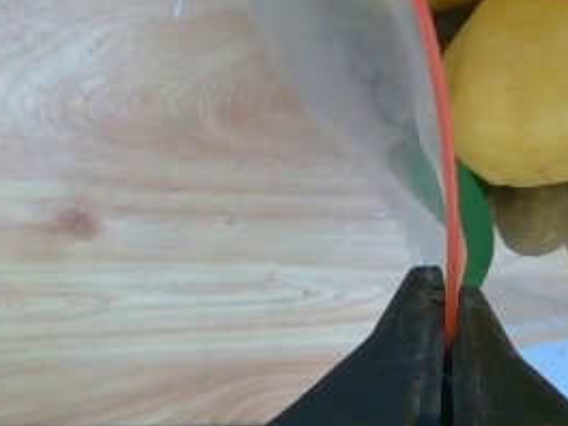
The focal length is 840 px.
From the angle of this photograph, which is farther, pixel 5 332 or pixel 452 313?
pixel 5 332

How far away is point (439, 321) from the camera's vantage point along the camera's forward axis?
12.0cm

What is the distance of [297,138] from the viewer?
36.2 centimetres

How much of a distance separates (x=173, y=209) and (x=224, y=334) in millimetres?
63

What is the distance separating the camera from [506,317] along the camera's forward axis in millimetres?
400

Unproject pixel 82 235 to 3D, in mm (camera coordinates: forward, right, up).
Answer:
(368, -81, -9)

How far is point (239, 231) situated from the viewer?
1.225 ft

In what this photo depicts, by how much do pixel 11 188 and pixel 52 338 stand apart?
0.225 ft

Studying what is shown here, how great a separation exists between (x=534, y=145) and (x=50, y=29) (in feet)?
0.69

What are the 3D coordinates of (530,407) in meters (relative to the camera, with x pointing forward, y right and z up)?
(0.087, 0.026, -0.021)

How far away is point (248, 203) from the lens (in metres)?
0.37

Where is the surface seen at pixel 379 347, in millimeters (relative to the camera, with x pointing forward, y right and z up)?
(108, 12, -17)

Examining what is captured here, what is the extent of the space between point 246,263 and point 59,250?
0.08 m

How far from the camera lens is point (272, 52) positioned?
0.34m

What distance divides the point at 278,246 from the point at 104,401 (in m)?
0.10

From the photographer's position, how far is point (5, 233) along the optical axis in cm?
36.4

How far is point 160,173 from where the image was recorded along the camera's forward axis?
36.1 cm

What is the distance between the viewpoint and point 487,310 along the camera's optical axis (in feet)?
0.41

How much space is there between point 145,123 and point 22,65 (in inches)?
1.93
